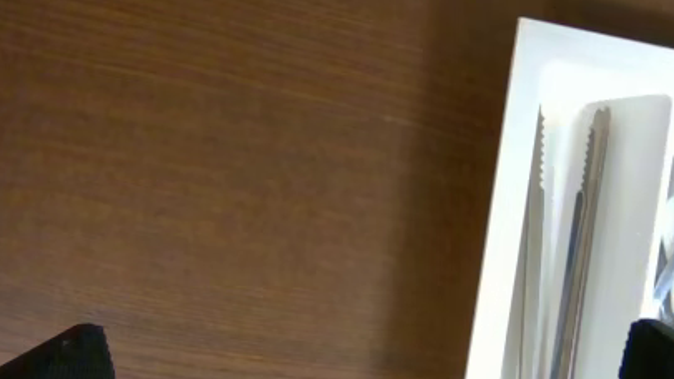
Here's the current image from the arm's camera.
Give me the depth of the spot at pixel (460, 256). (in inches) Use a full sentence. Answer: The z-distance from the camera to the spot at pixel (460, 256) is 12.4 inches.
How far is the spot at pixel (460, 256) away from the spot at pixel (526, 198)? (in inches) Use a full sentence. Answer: In the real scene, the spot at pixel (460, 256) and the spot at pixel (526, 198) are separated by 2.5 inches, point to point.
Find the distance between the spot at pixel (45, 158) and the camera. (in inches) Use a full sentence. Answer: The depth at the spot at pixel (45, 158) is 11.5 inches.
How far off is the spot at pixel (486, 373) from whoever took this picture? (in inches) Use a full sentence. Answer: The estimated depth of the spot at pixel (486, 373) from the camera is 10.6 inches.
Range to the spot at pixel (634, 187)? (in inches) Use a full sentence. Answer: Measured from the camera, the spot at pixel (634, 187) is 11.3 inches away.
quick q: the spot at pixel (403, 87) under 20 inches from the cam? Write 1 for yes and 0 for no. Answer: 1
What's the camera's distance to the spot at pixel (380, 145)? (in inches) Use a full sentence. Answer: In camera coordinates, the spot at pixel (380, 145) has a depth of 12.1 inches.
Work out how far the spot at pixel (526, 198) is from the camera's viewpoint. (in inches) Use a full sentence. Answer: The depth of the spot at pixel (526, 198) is 10.6 inches.
